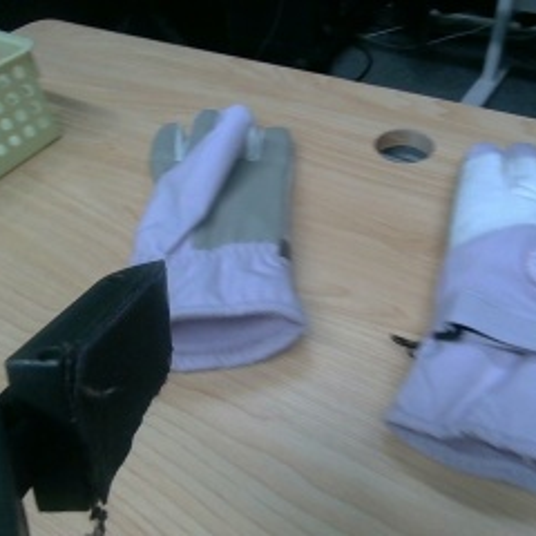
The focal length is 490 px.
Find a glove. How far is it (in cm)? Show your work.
Pixel: (217, 217)
Edges: (135, 244), (287, 232)
Size in the image = sqrt((287 - 135)^2 + (244 - 232)^2) = 152 px
Physical size: about 9.4 cm
Distance = focal length * physical size / size in the image = 490 * 9.4 / 152 = 30.3 cm
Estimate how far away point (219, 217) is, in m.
0.32
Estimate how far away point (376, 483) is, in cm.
22.9
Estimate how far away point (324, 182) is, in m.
0.38
